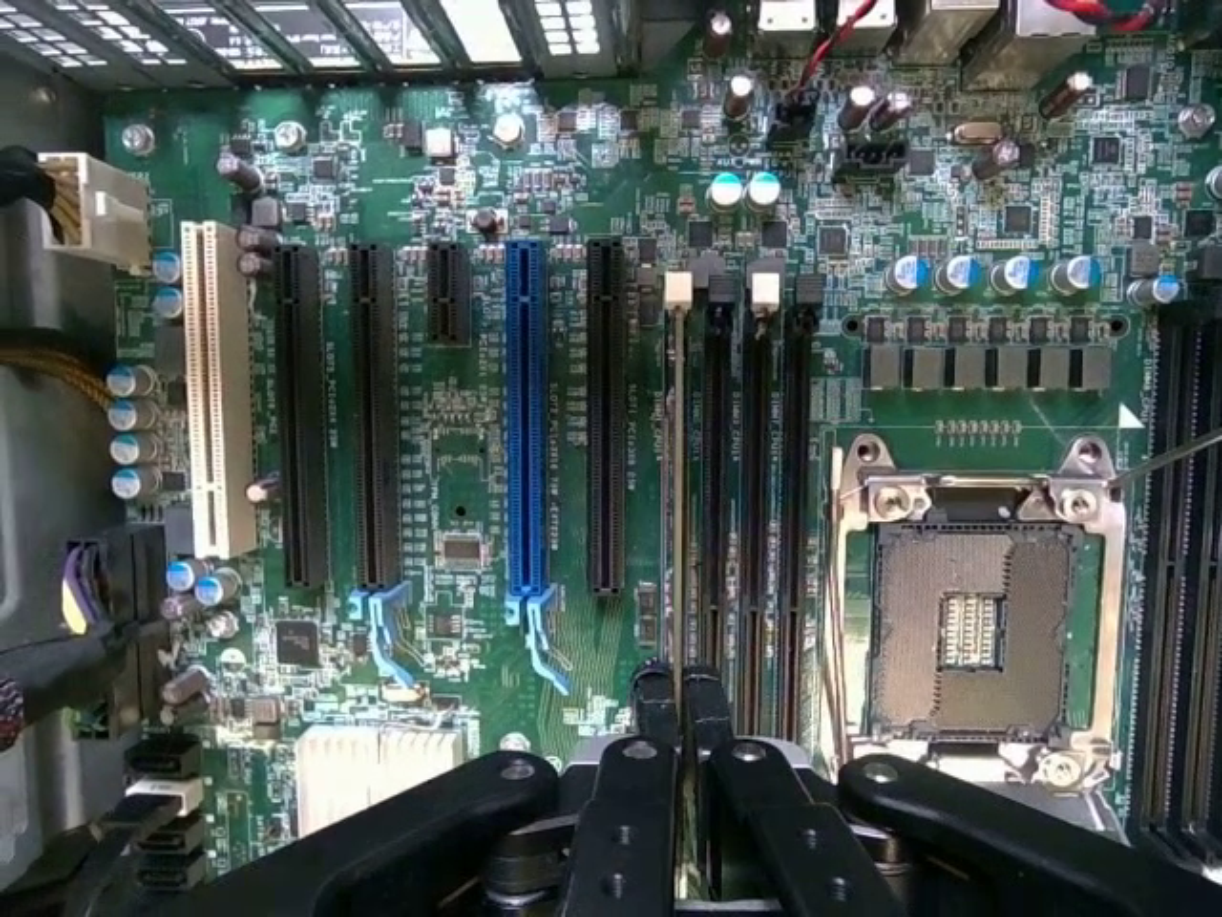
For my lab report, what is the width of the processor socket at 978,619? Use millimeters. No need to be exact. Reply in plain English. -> For the processor socket at 978,619, the width is 48 mm.
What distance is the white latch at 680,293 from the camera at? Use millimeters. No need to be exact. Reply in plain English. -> The z-distance from the camera to the white latch at 680,293 is 178 mm.
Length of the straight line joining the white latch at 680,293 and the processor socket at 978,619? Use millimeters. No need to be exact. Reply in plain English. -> The estimated distance from the processor socket at 978,619 to the white latch at 680,293 is 115 mm.
